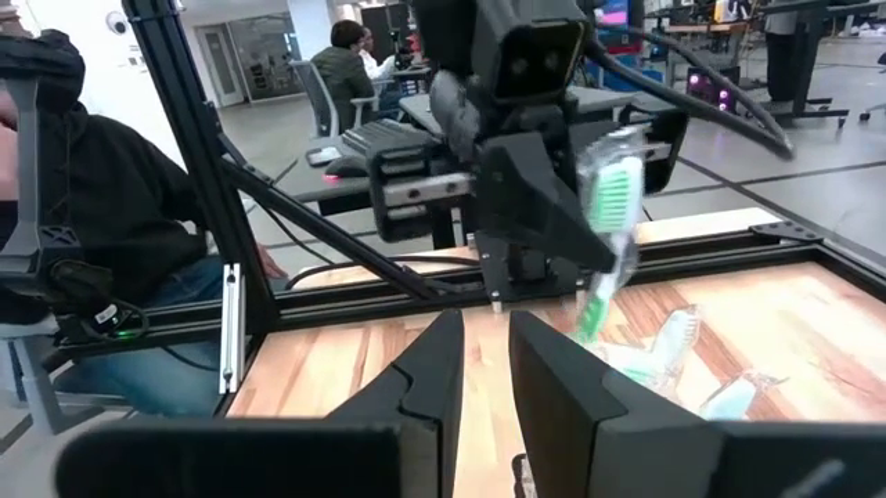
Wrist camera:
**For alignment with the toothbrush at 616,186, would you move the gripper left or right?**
Right, I think.

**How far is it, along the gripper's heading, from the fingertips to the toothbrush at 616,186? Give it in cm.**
About 6.7 cm.

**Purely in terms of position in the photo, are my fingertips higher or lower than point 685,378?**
The fingertips are higher in the photo.

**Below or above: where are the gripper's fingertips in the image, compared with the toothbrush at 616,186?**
In the image, the gripper's fingertips are below the toothbrush at 616,186.

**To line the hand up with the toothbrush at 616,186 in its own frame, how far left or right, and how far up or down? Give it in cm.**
It's 5.3 cm right and 2.0 cm up.

